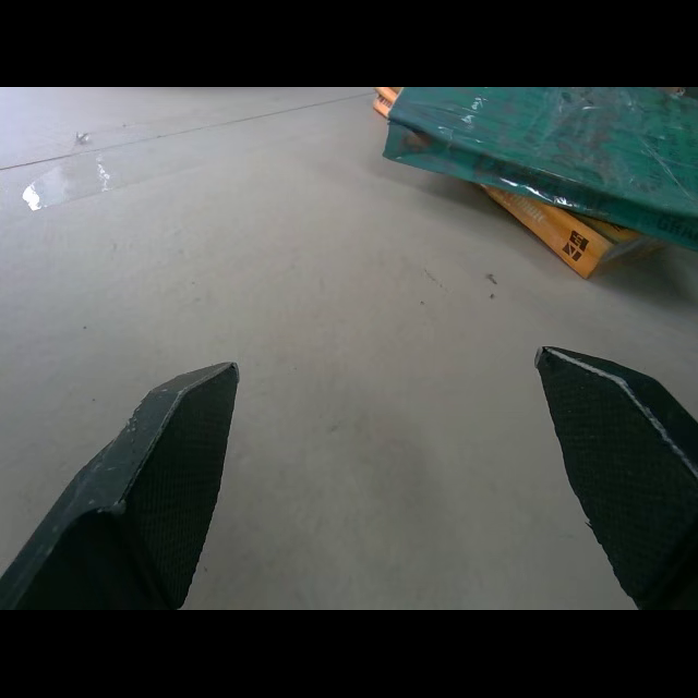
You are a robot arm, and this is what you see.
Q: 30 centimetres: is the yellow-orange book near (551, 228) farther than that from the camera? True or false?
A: False.
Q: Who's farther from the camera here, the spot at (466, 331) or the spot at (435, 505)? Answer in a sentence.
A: Comparing the spot at (435, 505) and the spot at (466, 331), the more distant object is the spot at (466, 331).
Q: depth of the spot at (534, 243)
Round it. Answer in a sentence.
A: The photo places the spot at (534, 243) at a depth of 26 centimetres.
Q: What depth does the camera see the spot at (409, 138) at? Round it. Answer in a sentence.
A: From the viewpoint of this photo, the spot at (409, 138) is 23 centimetres away.
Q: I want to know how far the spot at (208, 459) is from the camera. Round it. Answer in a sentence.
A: Along the camera's viewing axis, the spot at (208, 459) is 8 centimetres out.
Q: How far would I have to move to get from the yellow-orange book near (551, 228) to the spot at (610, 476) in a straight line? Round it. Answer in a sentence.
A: The vector from the yellow-orange book near (551, 228) to the spot at (610, 476) has a length of 21 centimetres.
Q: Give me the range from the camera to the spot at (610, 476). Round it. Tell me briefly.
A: The scene depth at the spot at (610, 476) is 7 centimetres.
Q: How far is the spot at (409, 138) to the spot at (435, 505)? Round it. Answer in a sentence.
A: A straight line from the spot at (409, 138) to the spot at (435, 505) would be 19 centimetres long.
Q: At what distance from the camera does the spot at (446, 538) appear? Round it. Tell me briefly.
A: The depth of the spot at (446, 538) is 13 centimetres.
